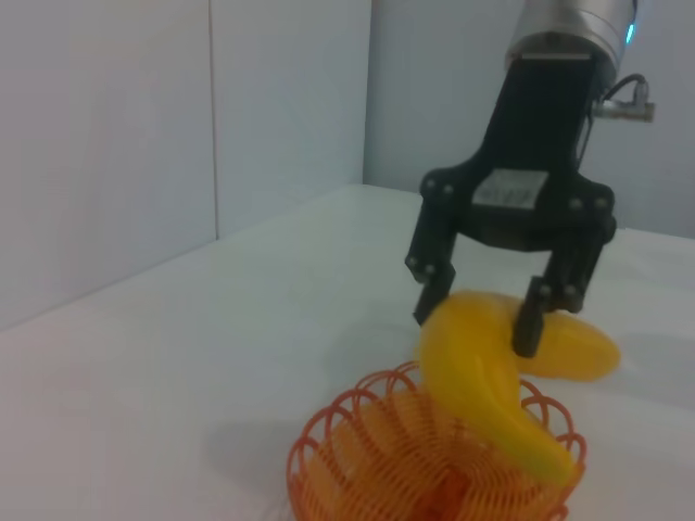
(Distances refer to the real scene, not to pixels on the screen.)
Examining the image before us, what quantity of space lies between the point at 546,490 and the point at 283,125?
0.59 metres

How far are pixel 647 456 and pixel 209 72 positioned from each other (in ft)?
1.73

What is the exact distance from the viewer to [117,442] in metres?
0.42

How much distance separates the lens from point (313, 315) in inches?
23.55

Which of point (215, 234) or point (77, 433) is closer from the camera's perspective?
point (77, 433)

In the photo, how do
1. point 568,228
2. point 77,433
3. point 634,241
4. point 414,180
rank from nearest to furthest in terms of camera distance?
point 568,228, point 77,433, point 634,241, point 414,180

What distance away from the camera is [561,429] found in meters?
0.45

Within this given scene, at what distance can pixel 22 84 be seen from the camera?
1.636 feet

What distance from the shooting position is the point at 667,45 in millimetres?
839

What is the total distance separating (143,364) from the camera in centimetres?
50.8

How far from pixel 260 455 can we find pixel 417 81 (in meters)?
0.70

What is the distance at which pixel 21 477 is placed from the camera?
1.268ft

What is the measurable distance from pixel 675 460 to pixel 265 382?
10.99 inches

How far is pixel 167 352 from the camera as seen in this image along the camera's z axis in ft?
1.72

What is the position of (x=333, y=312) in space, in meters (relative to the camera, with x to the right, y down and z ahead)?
(-0.006, 0.045, 0.605)

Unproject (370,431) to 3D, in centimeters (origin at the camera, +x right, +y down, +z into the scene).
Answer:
(1.8, 9.7, 38.3)

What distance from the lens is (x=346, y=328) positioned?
57.6cm

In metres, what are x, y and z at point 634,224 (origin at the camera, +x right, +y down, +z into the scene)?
(0.408, -0.054, 0.926)

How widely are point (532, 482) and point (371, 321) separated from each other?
246mm

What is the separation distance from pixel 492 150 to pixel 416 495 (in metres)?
0.20

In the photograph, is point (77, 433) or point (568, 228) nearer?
point (568, 228)

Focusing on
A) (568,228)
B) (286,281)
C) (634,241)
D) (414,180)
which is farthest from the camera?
(414,180)

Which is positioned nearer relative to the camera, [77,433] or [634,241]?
[77,433]
